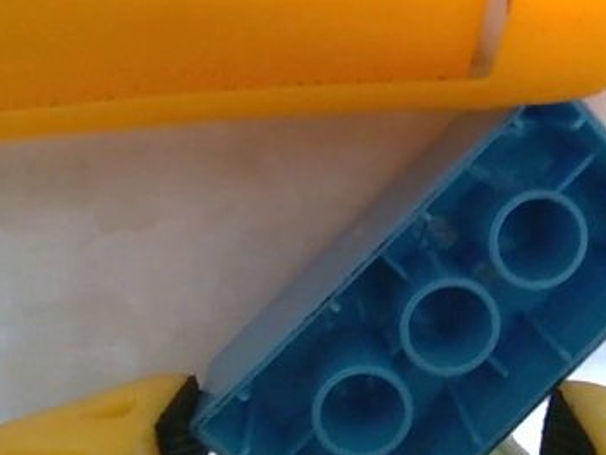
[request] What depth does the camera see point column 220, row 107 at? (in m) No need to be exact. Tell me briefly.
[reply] Point column 220, row 107 sits about 0.07 m away.
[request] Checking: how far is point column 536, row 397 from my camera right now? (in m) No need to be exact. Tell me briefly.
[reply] Around 0.08 m.
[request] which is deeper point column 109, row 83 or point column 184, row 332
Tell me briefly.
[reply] I think point column 184, row 332.
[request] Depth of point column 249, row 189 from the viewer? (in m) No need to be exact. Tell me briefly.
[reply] Maybe 0.11 m.
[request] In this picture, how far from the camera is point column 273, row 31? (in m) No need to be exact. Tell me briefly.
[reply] Around 0.06 m.
